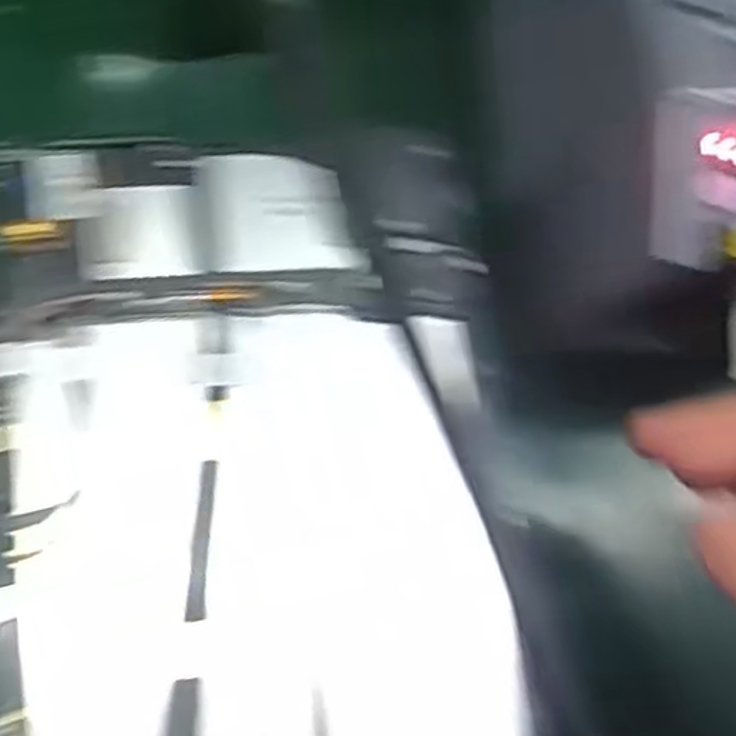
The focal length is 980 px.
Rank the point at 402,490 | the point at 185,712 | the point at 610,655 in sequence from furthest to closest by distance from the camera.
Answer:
the point at 610,655
the point at 402,490
the point at 185,712

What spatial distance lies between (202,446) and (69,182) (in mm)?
92

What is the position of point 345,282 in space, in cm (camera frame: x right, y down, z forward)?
(-0.8, -2.6, 30.5)

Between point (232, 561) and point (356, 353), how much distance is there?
0.242 ft

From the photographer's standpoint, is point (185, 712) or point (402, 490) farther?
point (402, 490)

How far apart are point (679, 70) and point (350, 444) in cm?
14.2

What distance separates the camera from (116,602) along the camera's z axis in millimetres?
258

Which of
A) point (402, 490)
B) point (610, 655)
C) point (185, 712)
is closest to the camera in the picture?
point (185, 712)

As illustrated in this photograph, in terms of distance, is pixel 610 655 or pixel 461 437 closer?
pixel 461 437

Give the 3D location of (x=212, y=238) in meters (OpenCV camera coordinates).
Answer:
(-0.048, -0.039, 0.298)

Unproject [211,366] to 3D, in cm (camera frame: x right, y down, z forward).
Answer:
(-4.7, 0.0, 28.6)

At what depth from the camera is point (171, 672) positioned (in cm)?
25.5

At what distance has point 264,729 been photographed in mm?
257

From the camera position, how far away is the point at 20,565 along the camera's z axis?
0.830ft

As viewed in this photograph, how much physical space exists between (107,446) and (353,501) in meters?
0.074

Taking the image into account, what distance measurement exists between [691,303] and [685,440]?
0.201 feet

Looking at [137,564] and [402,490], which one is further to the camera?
[402,490]

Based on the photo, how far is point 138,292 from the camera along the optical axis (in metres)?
0.287

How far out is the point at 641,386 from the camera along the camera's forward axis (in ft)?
1.203

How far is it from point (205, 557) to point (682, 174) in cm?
17.5

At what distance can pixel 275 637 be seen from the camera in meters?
0.267

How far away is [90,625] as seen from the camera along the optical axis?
0.254m

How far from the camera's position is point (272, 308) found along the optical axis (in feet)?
0.977
